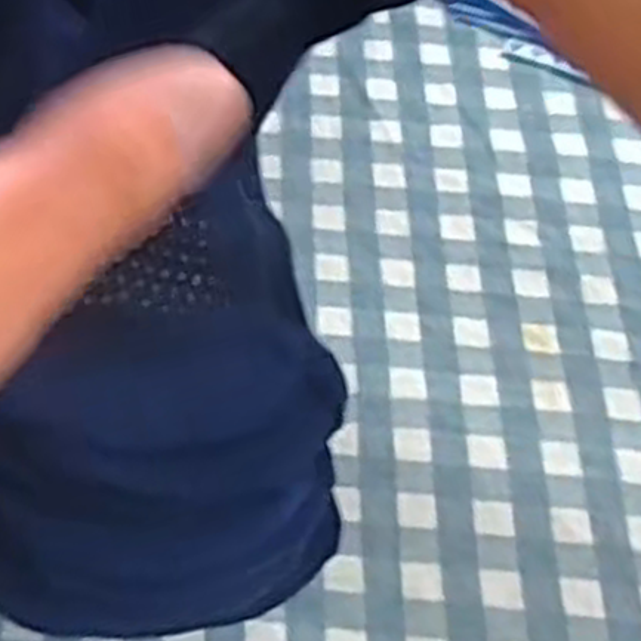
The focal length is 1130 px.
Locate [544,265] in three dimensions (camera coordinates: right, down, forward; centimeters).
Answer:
(6.9, -1.8, 36.7)

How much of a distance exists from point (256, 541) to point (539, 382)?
11.4 centimetres

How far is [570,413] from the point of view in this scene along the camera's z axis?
1.128 ft

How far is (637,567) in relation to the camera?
32.6cm

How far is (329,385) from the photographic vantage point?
0.284 meters

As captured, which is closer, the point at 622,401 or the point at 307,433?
the point at 307,433

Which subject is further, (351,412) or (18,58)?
(351,412)

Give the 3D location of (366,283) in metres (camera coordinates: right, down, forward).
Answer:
(0.014, -0.012, 0.356)

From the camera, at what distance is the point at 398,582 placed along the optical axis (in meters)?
0.314

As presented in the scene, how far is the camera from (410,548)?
12.57 inches

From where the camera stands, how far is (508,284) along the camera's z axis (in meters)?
0.362

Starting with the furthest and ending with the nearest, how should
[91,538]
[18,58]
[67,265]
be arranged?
[18,58] → [91,538] → [67,265]

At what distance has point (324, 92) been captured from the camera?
39.0cm

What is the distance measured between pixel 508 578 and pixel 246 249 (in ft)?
0.357

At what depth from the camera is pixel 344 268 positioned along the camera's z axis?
1.173ft

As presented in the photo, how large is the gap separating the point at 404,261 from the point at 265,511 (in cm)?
11.7

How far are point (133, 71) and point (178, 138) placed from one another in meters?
0.012

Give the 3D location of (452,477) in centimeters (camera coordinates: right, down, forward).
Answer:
(3.5, 4.2, 33.0)

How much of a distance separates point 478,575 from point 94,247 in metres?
0.193

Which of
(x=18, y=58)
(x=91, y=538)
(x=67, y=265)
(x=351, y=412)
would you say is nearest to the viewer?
(x=67, y=265)

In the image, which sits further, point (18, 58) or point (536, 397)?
point (536, 397)

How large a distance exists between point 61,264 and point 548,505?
0.211 meters

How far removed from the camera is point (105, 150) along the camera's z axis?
156 millimetres
